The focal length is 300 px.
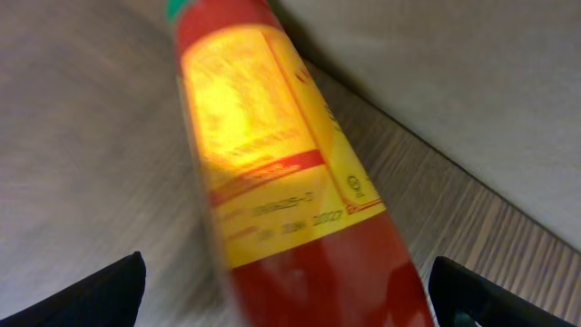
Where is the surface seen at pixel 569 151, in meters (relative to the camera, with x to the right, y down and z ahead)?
(0.109, -0.004, 0.113)

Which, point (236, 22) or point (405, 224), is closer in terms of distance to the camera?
point (236, 22)

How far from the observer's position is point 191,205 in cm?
12.8

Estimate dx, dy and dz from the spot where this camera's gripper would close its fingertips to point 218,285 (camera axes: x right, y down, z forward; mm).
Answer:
(-29, 17, 29)

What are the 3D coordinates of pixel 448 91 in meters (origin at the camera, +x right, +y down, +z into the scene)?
(0.067, -0.030, 0.121)

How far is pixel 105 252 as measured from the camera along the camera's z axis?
0.390ft

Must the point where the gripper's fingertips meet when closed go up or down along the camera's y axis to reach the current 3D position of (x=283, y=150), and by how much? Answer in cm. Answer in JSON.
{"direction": "up", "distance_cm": 3.8}

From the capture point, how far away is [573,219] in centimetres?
14.1

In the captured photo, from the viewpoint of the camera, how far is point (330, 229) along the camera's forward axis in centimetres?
7.8

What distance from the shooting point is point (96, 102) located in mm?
130

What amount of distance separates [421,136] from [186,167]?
11.8 cm

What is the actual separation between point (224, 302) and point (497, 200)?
0.146 metres

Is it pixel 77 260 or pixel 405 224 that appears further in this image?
pixel 405 224

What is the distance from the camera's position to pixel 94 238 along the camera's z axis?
11.9 cm

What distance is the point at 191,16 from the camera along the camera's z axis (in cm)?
10.1

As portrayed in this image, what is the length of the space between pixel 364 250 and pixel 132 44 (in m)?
0.137

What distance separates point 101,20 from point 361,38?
0.398ft

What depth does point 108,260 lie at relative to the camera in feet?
0.389

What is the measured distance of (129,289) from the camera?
0.086m

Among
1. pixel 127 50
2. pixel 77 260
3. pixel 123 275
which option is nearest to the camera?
pixel 123 275

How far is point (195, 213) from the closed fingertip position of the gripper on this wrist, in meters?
0.053

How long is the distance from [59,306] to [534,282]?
0.645 feet

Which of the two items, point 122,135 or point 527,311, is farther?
point 122,135

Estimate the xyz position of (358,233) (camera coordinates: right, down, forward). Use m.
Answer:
(0.019, 0.019, 0.079)

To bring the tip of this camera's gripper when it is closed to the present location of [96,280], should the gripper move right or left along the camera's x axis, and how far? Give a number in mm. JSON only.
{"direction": "left", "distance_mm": 48}

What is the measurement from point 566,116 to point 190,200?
0.482ft

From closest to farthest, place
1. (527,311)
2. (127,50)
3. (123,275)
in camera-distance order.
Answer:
(527,311) < (123,275) < (127,50)
